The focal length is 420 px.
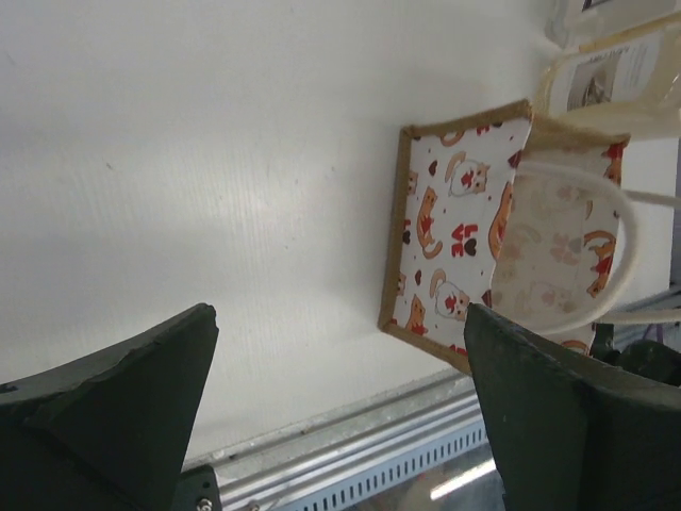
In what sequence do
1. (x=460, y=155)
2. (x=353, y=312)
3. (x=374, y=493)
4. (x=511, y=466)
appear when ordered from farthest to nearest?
(x=374, y=493), (x=353, y=312), (x=460, y=155), (x=511, y=466)

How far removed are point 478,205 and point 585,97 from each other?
0.25m

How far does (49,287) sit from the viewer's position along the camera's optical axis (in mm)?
315

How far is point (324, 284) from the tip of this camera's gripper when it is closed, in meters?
0.27

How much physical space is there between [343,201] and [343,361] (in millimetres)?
167

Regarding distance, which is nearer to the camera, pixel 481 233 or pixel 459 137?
pixel 481 233

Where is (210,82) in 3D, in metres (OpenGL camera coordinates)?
(-0.108, 0.147, -0.344)

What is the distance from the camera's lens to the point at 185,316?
0.424 feet

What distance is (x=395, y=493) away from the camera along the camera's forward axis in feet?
1.66

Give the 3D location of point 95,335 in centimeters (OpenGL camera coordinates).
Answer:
(-19.8, -6.1, -33.3)

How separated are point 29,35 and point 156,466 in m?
0.33

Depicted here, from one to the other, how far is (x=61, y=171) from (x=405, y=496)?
0.51 meters

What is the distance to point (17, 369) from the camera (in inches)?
12.35

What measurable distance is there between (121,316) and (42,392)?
11.68 inches

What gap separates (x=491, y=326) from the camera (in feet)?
0.40

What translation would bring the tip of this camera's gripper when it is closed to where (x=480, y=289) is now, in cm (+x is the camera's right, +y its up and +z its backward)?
(10.8, -0.5, -17.4)

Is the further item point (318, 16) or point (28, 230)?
point (318, 16)

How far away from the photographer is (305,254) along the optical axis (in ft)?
1.32

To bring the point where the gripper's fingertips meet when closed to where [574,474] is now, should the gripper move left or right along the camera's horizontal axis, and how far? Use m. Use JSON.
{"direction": "right", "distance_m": 0.043}

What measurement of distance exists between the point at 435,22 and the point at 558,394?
1.459 ft

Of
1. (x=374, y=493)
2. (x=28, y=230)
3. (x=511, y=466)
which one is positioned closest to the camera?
(x=511, y=466)

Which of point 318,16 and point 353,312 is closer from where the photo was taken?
point 318,16

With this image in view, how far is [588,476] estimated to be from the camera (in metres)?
0.07

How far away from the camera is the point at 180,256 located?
1.155ft

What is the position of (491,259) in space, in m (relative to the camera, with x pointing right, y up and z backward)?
(0.113, 0.000, -0.313)

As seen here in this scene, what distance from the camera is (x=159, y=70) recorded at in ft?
1.07

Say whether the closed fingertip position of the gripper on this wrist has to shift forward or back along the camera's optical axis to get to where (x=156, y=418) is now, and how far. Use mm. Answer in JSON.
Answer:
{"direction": "back", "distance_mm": 45}
